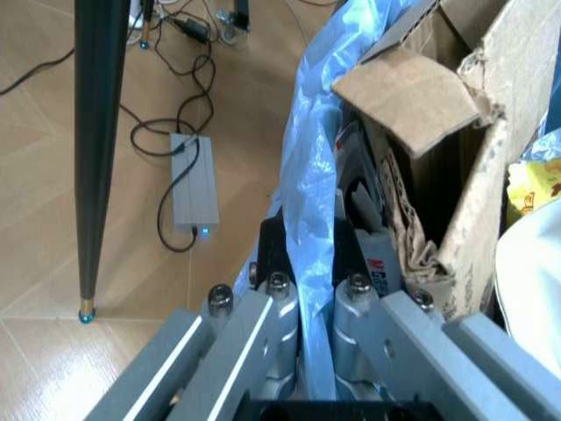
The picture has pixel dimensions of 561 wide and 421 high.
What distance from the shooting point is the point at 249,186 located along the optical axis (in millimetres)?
1024

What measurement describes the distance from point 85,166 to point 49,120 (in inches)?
24.36

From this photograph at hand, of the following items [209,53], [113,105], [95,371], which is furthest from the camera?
[209,53]

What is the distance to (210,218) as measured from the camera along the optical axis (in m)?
0.877

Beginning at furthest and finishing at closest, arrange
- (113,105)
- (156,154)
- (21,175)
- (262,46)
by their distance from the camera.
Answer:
(262,46) → (156,154) → (21,175) → (113,105)

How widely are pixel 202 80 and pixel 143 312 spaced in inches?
28.10

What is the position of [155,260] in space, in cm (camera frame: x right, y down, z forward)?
(-34.5, 9.6, 79.5)

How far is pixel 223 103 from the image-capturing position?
1.129 meters

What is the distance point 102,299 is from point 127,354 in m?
0.124

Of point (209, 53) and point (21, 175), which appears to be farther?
point (209, 53)

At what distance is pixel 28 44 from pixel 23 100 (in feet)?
0.579

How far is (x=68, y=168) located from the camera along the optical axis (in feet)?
2.623

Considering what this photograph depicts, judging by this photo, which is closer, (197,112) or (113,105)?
(113,105)

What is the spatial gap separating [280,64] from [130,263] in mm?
974

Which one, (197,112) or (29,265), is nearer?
(29,265)

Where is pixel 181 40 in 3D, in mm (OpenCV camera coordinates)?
(-404, -538, 1168)

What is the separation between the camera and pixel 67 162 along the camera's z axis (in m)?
0.802

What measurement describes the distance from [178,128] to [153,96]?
12.8 cm

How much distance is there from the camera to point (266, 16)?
148.5 centimetres

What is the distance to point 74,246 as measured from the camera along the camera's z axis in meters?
0.729

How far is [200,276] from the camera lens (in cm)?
82.8

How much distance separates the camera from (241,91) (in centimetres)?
119.5

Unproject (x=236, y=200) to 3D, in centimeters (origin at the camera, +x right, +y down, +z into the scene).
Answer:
(-14.6, -3.7, 97.9)
